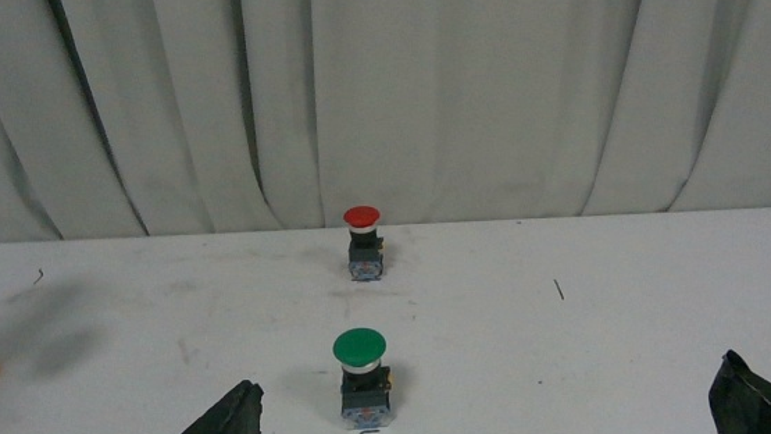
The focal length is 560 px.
[INFO] the green button horizontal side vs hand: left
[INFO] tool tip to the green button along axis: 0.24 m
